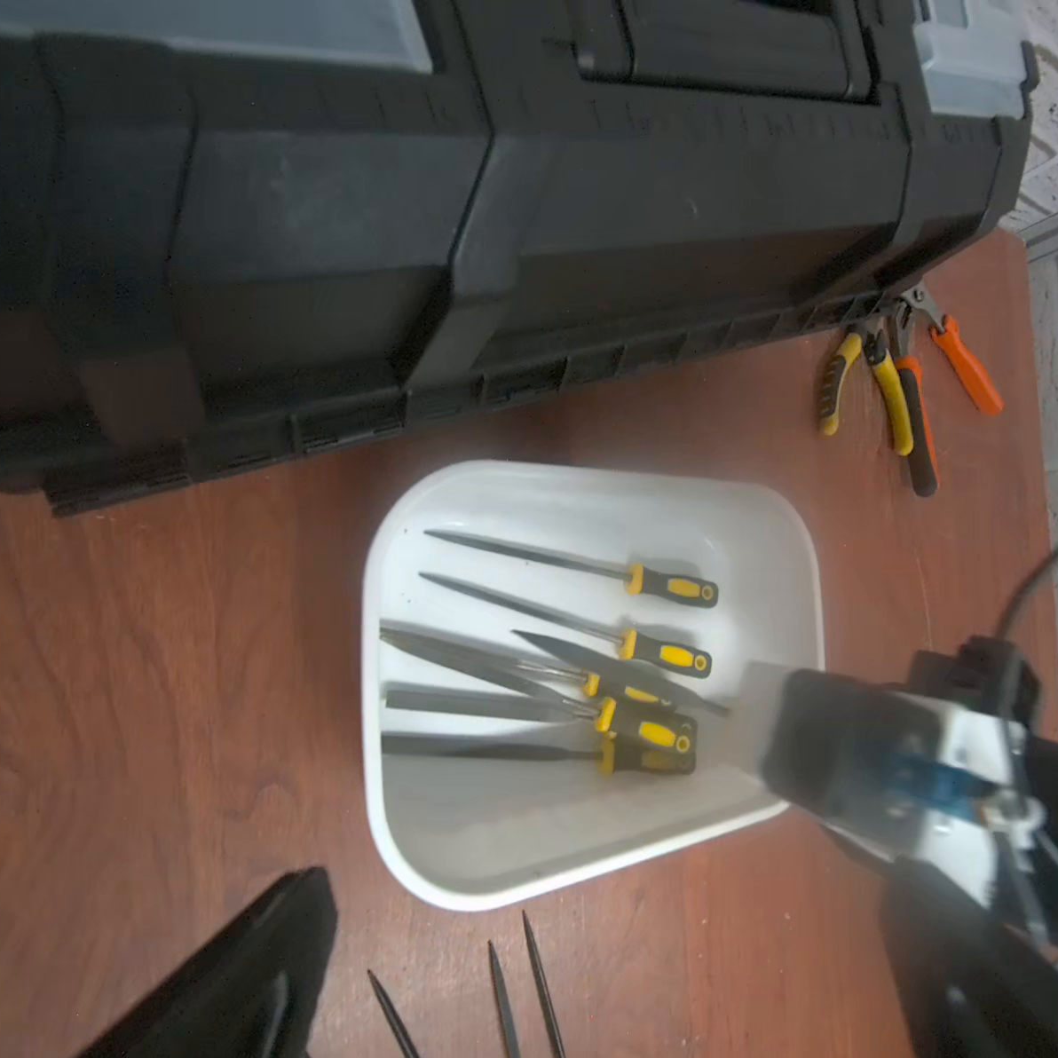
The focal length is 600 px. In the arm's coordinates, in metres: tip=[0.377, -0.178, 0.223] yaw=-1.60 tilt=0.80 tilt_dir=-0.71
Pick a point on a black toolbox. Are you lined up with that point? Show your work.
Black toolbox: at (138, 268)
Going straight down, the gripper lands at: (364, 718)
Offset right in the picture: about -0.071 m
Offset up in the picture: about 0.094 m
Picture right, in the arm's axes = (cos(yaw), sin(yaw)) = (cos(-1.60), sin(-1.60)) = (-0.029, -1.000)
Picture up, in the arm's axes = (-sin(yaw), cos(yaw)) = (1.000, -0.029)
Move = offset right * picture right + offset up * picture up = -0.071 * (-0.029, -1.000) + 0.094 * (1.000, -0.029) = (0.096, 0.068) m
Target = tip + move = (0.377, -0.178) + (0.096, 0.068) = (0.473, -0.110) m
Distance to move = sqrt(0.096^2 + 0.068^2) = 0.118 m
Lined up (within 0.02 m)? 0.118 >= 0.02, so no
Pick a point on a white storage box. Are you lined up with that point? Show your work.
White storage box: at (486, 833)
Going straight down, the gripper lands at: (364, 718)
Offset right in the picture: about 0.048 m
Offset up in the picture: about -0.048 m
Picture right, in the arm's axes = (cos(yaw), sin(yaw)) = (cos(-1.60), sin(-1.60)) = (-0.029, -1.000)
Picture up, in the arm's axes = (-sin(yaw), cos(yaw)) = (1.000, -0.029)
Move = offset right * picture right + offset up * picture up = 0.048 * (-0.029, -1.000) + (-0.048) * (1.000, -0.029) = (-0.049, -0.047) m
Target = tip + move = (0.377, -0.178) + (-0.049, -0.047) = (0.328, -0.225) m
Distance to move = sqrt((-0.049)^2 + (-0.047)^2) = 0.068 m
Lined up (within 0.02 m)? 0.068 >= 0.02, so no
